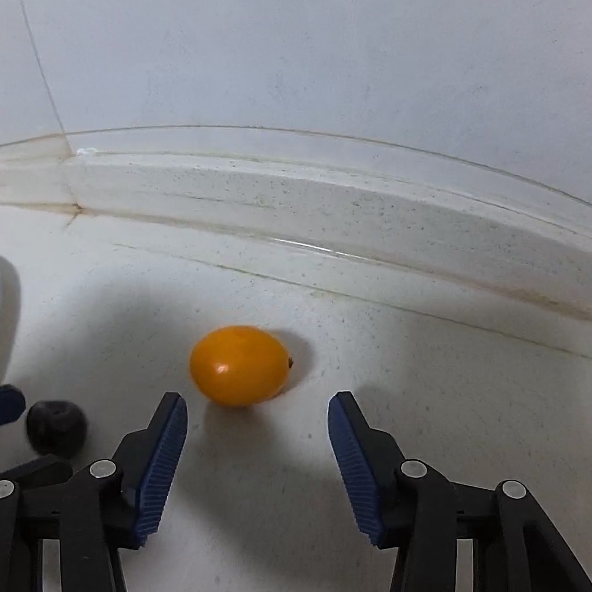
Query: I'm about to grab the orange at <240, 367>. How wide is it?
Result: about 1.5 inches
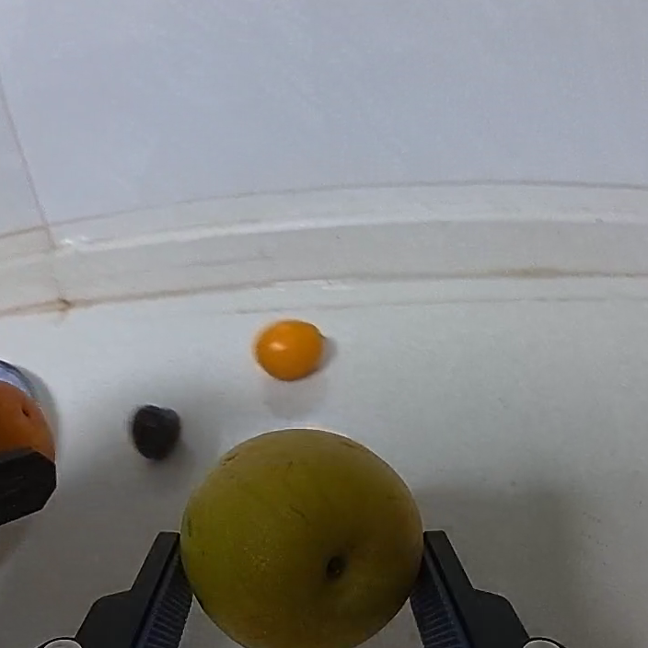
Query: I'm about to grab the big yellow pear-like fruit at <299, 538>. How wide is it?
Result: about 1.8 inches
